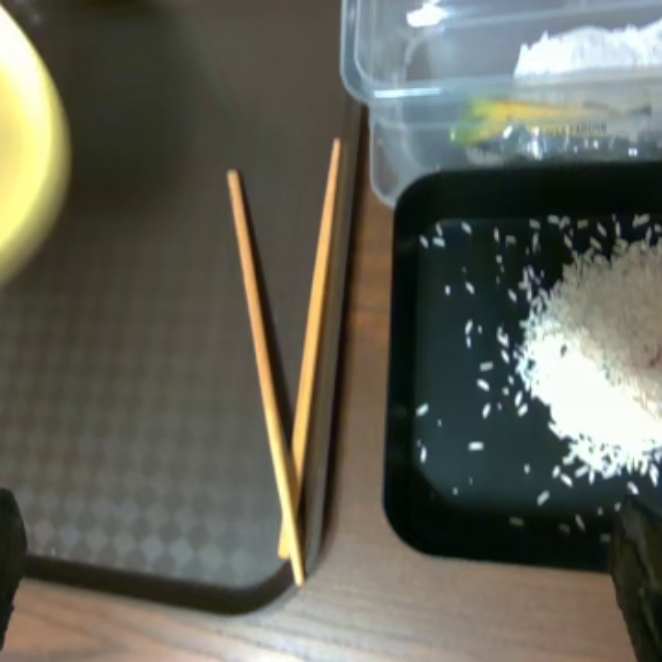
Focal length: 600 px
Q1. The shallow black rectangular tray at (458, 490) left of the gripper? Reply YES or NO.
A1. NO

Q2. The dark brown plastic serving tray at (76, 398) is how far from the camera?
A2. 0.364 m

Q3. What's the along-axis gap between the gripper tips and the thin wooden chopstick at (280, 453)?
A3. 0.189 m

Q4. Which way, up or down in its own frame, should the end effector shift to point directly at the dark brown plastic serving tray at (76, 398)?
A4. down

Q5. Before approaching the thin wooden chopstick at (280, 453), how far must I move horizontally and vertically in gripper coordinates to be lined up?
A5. 0.016 m to the left, 0.120 m down

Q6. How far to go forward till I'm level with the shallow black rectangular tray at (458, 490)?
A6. 0.166 m

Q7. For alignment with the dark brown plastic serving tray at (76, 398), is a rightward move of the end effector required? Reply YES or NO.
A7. NO

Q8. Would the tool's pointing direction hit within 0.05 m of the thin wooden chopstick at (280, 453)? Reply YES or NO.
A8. NO

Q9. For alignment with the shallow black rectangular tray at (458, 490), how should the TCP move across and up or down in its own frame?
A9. 0.074 m to the right, 0.126 m down

